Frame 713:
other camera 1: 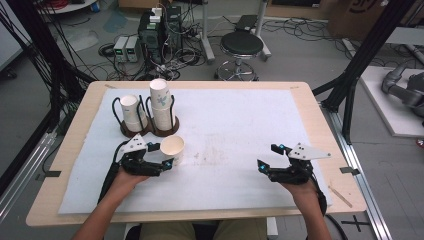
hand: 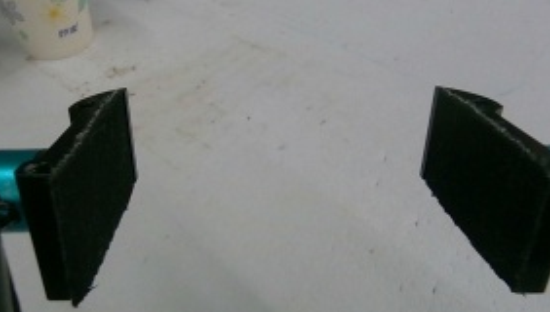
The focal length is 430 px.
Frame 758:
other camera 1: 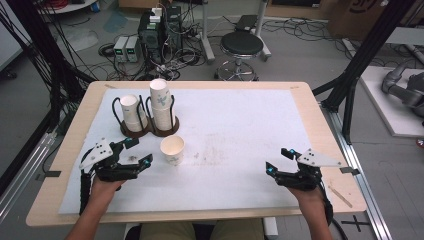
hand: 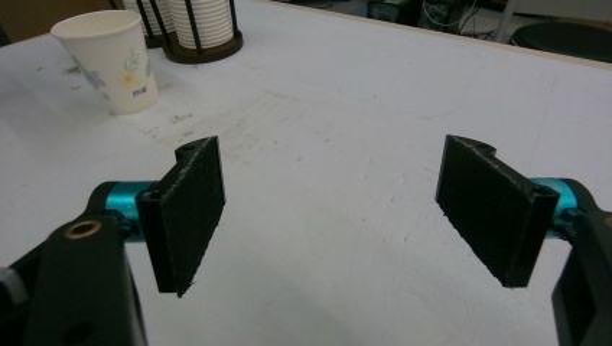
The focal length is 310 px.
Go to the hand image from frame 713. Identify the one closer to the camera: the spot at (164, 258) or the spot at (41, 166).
spot at (41, 166)

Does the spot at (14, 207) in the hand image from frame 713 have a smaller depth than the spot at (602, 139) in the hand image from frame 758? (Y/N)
Y

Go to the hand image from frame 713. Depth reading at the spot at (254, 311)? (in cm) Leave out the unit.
17.4

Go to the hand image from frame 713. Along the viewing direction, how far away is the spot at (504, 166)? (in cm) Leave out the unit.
8.6

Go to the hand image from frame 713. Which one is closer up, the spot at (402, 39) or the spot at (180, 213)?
spot at (180, 213)

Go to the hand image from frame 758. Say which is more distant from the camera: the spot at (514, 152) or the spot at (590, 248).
spot at (514, 152)

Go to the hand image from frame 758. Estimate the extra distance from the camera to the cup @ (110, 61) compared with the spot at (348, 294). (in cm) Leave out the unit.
10.2

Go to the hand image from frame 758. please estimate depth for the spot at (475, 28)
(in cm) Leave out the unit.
188.5

